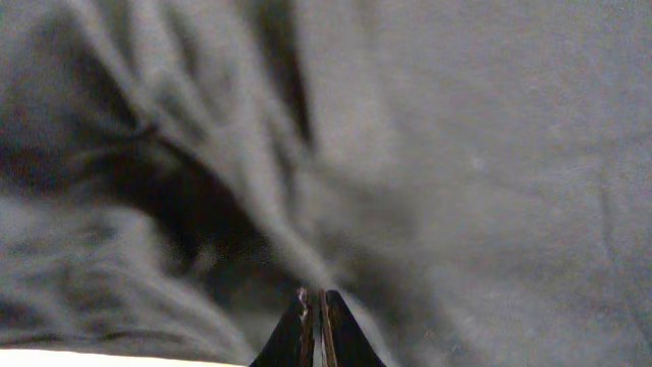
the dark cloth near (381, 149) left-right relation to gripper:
right
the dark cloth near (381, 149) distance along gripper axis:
4 cm
